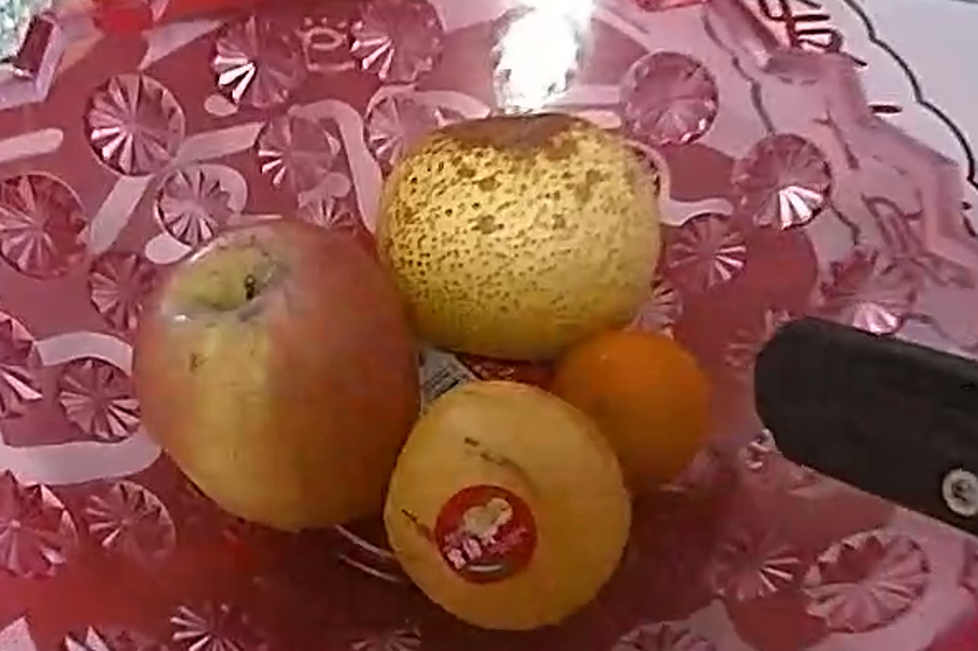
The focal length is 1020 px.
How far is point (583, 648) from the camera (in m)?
0.219
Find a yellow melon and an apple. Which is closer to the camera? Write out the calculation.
Yellow melon: at (520, 233), depth ~ 23.3 cm
Apple: at (272, 360), depth ~ 20.7 cm
Comparison: 20.7 < 23.3
Closer to the camera: apple
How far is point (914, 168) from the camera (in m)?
0.244
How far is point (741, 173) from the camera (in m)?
0.279
